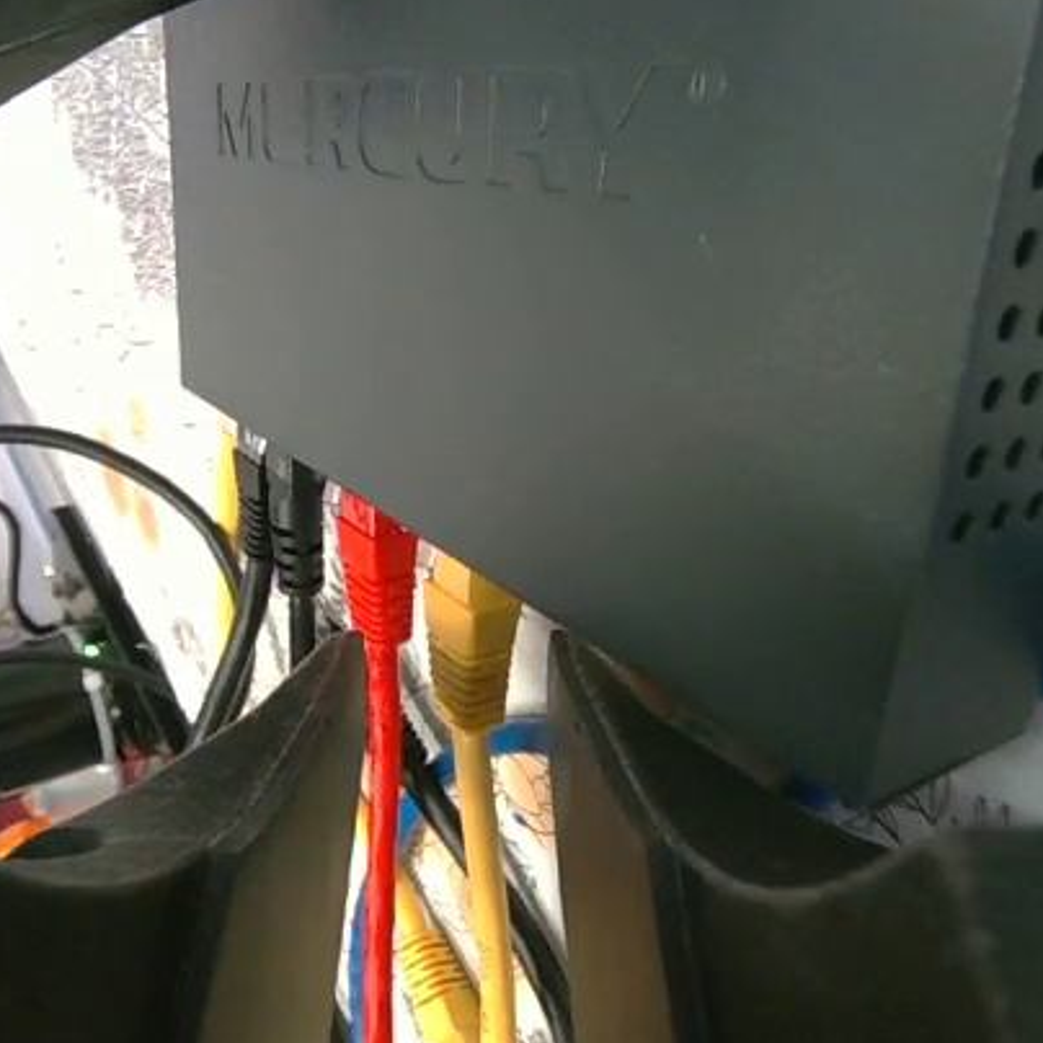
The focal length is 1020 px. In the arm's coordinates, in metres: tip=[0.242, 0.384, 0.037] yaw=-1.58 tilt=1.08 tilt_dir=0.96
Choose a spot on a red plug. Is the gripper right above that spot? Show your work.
Red plug: pixel (375, 548)
Going straight down, the gripper lands at: (456, 658)
Error right in the picture ≈ -0.020 m
Error up in the picture ≈ 0.012 m
Picture right, in the arm's axes = (cos(yaw), sin(yaw)) = (cos(-1.58), sin(-1.58)) = (-0.009, -1.000)
Picture up, in the arm's axes = (-sin(yaw), cos(yaw)) = (1.000, -0.009)
Move = error right * picture right + error up * picture up = -0.020 * (-0.009, -1.000) + 0.012 * (1.000, -0.009) = (0.012, 0.020) m
New position = tip + move = (0.242, 0.384) + (0.012, 0.020) = (0.254, 0.404) m
Length of the move = sqrt(0.012^2 + 0.020^2) = 0.023 m
Lined up (within 0.02 m)? 0.023 >= 0.02, so no
